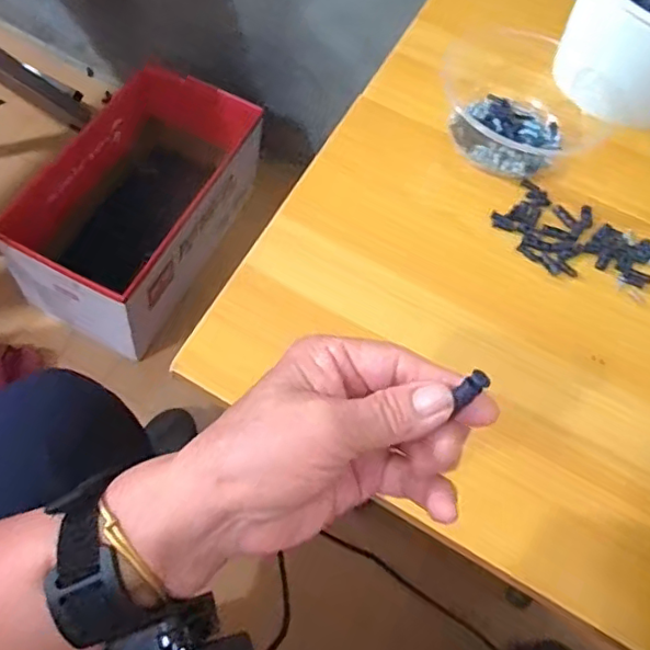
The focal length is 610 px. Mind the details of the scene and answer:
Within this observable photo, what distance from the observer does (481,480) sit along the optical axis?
426 millimetres

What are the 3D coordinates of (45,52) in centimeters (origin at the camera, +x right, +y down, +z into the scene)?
(-54.8, -53.4, 107.7)

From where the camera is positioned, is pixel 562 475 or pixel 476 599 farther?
pixel 476 599

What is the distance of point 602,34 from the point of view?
1.736 feet

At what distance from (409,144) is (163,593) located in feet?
1.235

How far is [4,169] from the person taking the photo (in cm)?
102.7

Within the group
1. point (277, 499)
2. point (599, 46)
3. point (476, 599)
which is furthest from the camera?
point (476, 599)

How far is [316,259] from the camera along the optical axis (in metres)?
0.458

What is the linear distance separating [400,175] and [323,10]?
49.9cm

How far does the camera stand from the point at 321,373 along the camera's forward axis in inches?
10.27

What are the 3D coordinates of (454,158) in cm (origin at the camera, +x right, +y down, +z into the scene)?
(10.5, -14.1, 50.8)

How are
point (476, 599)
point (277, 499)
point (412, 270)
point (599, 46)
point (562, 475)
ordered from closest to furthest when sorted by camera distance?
point (277, 499) → point (562, 475) → point (412, 270) → point (599, 46) → point (476, 599)

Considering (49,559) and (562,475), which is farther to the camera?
(562,475)

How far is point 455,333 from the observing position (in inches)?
18.44

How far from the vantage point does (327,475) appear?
0.803 feet

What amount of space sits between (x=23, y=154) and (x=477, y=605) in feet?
3.264

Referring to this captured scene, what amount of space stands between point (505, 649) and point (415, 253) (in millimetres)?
582

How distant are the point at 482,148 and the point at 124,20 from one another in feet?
3.005

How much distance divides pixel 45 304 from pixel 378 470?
0.783 metres

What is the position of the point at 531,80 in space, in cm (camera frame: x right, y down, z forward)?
(19.3, -23.3, 57.5)

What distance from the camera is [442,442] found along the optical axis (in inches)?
10.13

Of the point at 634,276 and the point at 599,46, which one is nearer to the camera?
the point at 634,276

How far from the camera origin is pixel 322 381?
259 mm
